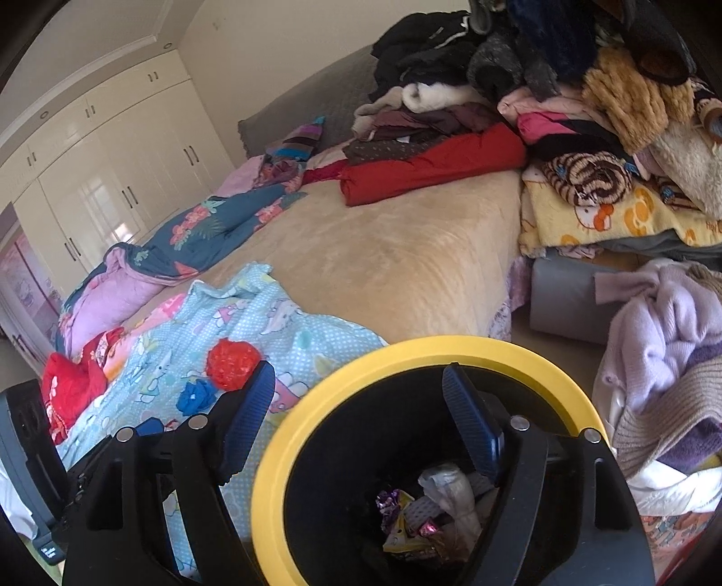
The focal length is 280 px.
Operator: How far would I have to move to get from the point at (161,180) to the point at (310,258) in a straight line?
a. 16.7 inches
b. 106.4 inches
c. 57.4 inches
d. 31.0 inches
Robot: b
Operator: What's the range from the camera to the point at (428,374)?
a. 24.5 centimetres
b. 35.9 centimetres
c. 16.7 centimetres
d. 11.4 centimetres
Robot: a
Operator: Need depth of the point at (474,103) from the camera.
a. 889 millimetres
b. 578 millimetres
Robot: b
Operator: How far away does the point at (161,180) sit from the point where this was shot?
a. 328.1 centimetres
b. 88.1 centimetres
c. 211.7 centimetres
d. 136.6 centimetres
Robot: c
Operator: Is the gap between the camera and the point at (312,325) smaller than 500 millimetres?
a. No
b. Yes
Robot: b
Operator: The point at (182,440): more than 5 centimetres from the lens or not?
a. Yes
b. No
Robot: a
